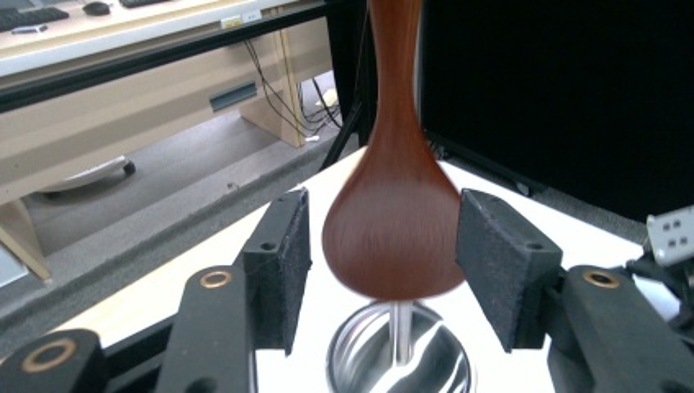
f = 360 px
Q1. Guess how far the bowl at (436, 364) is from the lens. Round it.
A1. 0.35 meters

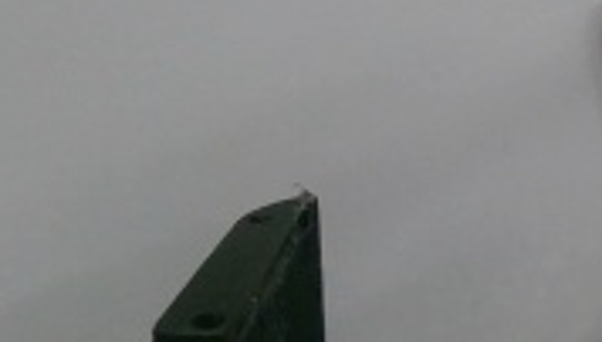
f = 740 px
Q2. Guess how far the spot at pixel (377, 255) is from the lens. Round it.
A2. 0.19 meters

